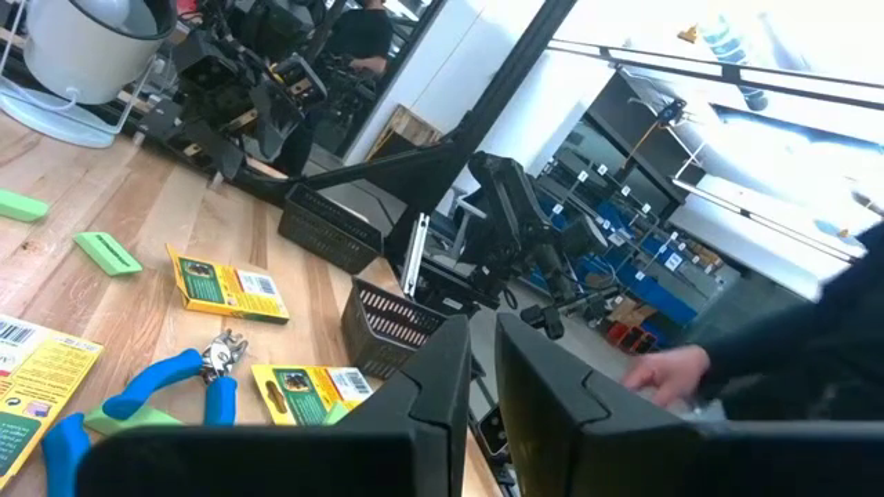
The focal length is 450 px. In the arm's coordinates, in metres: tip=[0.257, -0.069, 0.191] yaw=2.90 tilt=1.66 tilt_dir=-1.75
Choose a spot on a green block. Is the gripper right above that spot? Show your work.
Green block: pixel (102, 247)
Spot straight below the gripper: below the image
Offset right in the image ≈ -0.220 m
Offset up in the image ≈ 0.250 m
Image right, in the arm's axes = (cos(yaw), sin(yaw)) = (cos(2.90), sin(2.90)) = (-0.971, 0.239)
Image up, in the arm's axes = (-sin(yaw), cos(yaw)) = (-0.239, -0.971)
Move = offset right × image right + offset up × image up = -0.220 × (-0.971, 0.239) + 0.250 × (-0.239, -0.971) = (0.154, -0.295) m
Target = tip + move = (0.257, -0.069) + (0.154, -0.295) = (0.411, -0.364) m
Distance to move = √(0.154² + (-0.295)²) = 0.333 m
Lined up (within 0.02 m)? 0.333 ≥ 0.02, so no
